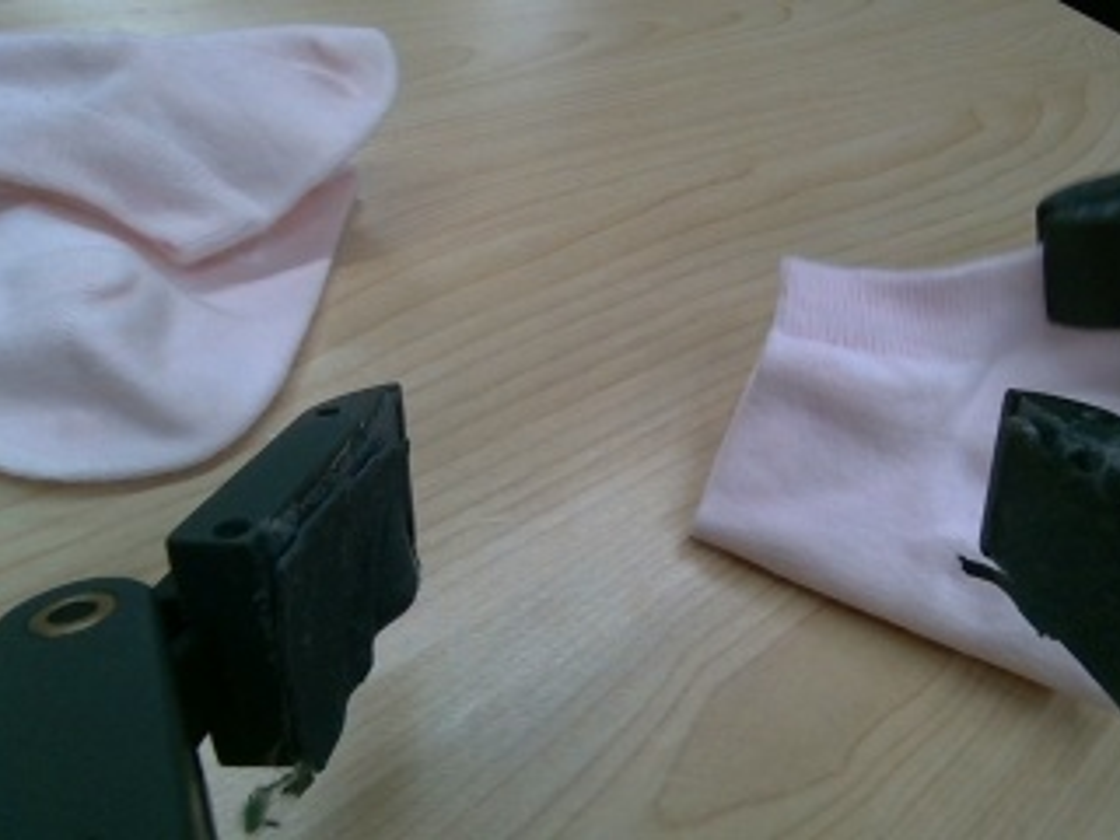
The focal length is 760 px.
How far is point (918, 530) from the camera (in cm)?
13.8
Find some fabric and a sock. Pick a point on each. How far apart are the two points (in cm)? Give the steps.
Fabric: pixel (113, 288), depth ≈ 13.7 cm
Sock: pixel (848, 484), depth ≈ 14.3 cm
Difference across the image ≈ 14.0 cm
Depth difference = 14.3 − 13.7 = 0.6 cm
Total distance = √(difference across the image² + depth difference²) = √(14.0² + 0.6²) = 14.0 cm
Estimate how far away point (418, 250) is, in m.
0.19
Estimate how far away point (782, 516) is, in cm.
14.3
